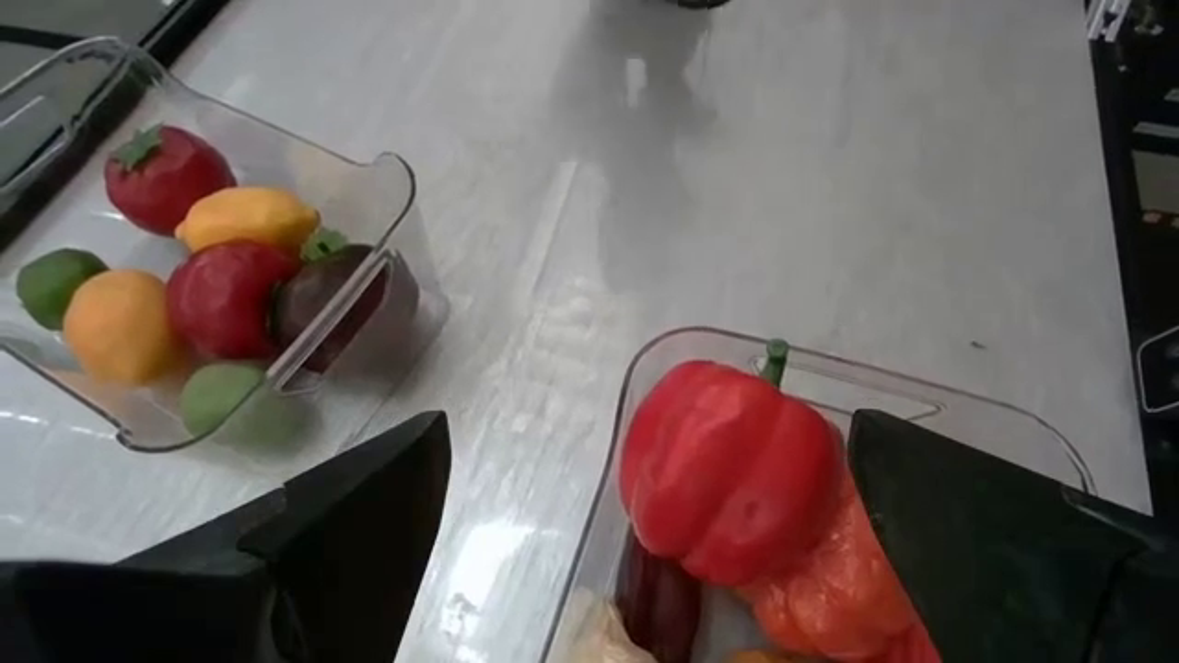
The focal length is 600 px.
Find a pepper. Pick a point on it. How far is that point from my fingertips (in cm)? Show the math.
Where the fingertips would meet: at (650, 441), depth ≈ 11.0 cm
Pepper: at (730, 448), depth ≈ 20.4 cm
Ahead = object depth - fingertip depth = 20.4 - 11.0 = 9.4 cm
Right of the fingertips ≈ 3.6 cm
Down from the fingertips ≈ 1.9 cm
Total distance = √(ahead² + right² + down²) = √(9.4² + 3.6² + 1.9²) = 10.2 cm
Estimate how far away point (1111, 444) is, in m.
0.324
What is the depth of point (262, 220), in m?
0.355
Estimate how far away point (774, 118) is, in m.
0.445
